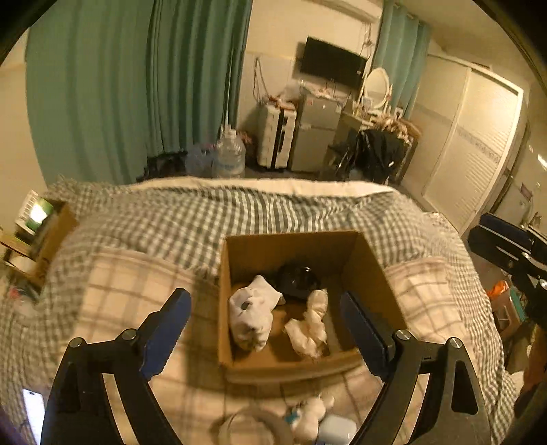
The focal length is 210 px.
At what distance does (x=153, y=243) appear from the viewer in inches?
12.06

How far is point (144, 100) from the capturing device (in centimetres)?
148.0

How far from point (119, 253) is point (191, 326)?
0.15 meters

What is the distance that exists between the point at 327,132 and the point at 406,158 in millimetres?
1261

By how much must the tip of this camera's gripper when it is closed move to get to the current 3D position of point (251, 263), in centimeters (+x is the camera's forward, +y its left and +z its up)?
(20.1, 2.2, -1.1)

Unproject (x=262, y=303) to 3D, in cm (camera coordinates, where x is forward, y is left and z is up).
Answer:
(26.9, 0.4, -9.1)

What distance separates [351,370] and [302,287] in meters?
0.16

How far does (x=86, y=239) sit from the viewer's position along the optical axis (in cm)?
26.6

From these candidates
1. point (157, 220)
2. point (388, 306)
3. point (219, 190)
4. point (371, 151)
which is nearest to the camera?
point (388, 306)

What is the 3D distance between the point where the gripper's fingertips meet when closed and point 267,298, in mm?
169

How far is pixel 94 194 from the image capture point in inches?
16.92

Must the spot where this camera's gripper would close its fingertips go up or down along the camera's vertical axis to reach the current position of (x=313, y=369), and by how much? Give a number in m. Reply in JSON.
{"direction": "down", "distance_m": 0.109}

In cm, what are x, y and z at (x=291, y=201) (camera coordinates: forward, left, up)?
(54.1, -6.9, 8.6)

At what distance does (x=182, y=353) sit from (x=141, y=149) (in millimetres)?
2005

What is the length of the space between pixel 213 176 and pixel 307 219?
57.26 inches

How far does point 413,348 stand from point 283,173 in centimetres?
206.0

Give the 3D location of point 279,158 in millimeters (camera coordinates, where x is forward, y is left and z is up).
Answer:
(1906, -138, 721)

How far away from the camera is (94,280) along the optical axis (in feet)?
0.71

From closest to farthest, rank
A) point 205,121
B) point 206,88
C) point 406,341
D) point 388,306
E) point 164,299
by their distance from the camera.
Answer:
point 406,341 < point 388,306 < point 164,299 < point 206,88 < point 205,121

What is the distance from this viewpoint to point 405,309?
0.29 meters

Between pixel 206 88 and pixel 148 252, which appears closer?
pixel 148 252

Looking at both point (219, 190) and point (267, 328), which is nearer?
point (267, 328)

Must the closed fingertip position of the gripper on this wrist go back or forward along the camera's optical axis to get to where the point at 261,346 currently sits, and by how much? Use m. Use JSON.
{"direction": "forward", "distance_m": 0.118}

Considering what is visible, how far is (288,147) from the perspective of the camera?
72.09 inches

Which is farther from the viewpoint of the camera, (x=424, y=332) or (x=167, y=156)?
(x=167, y=156)

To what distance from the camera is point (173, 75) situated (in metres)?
1.45

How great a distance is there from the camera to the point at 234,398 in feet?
0.67
